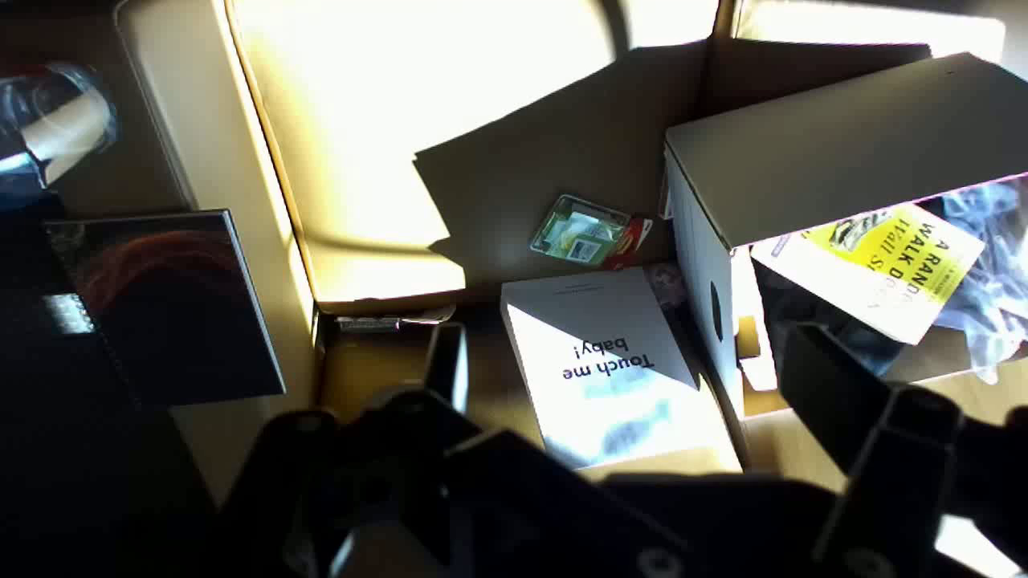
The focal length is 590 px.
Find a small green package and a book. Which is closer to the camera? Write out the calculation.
Small green package: pixel (580, 234), depth ≈ 86.5 cm
Book: pixel (622, 406), depth ≈ 78.5 cm
Depths: 78.5 < 86.5
Answer: book
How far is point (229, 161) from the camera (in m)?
0.621
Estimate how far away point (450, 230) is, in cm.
83.4
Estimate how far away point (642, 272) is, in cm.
92.8
